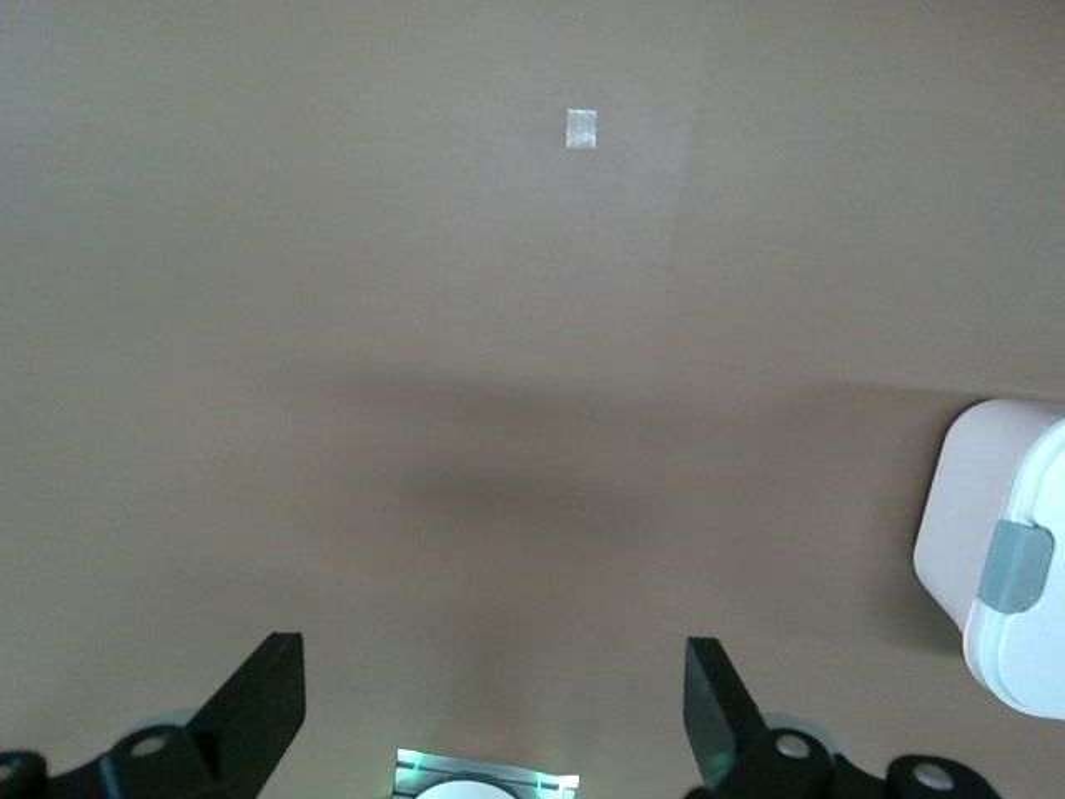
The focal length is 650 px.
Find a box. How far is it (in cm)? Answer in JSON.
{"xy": [1002, 558], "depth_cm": 44.7}
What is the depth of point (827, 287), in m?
0.548
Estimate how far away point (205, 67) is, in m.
0.519
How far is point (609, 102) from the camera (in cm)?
51.6
